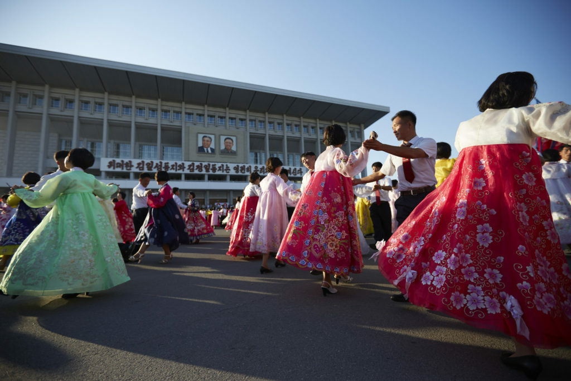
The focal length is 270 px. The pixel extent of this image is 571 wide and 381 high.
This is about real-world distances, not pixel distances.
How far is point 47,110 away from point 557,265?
37.0 meters

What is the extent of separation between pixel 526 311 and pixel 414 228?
0.72 m

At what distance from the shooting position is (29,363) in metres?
1.51

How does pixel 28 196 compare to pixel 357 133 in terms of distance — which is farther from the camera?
pixel 357 133

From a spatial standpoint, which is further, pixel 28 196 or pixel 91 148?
pixel 91 148

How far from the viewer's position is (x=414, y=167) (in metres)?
2.80

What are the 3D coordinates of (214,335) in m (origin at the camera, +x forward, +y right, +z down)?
(1.83, -0.48, 0.98)

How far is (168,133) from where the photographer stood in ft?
109

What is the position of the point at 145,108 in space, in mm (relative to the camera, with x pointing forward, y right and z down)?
(31281, -16194, -9465)

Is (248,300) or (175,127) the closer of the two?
(248,300)

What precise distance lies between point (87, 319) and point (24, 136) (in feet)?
121

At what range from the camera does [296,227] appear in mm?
2830

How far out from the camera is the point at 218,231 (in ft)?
51.5

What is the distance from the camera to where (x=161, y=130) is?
106ft

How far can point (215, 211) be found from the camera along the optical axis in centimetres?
2048

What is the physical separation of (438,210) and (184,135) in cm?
3355

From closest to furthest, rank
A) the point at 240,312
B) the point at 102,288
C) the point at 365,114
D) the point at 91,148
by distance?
the point at 240,312, the point at 102,288, the point at 91,148, the point at 365,114

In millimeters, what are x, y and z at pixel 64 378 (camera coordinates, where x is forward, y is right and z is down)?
(1372, -1117, 952)

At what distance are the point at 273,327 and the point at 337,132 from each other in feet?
6.74

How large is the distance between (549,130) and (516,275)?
810 millimetres

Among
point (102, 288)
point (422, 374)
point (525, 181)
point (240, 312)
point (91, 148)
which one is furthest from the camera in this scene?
point (91, 148)

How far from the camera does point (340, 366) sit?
1.41m

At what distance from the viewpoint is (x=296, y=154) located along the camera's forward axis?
40.5 metres
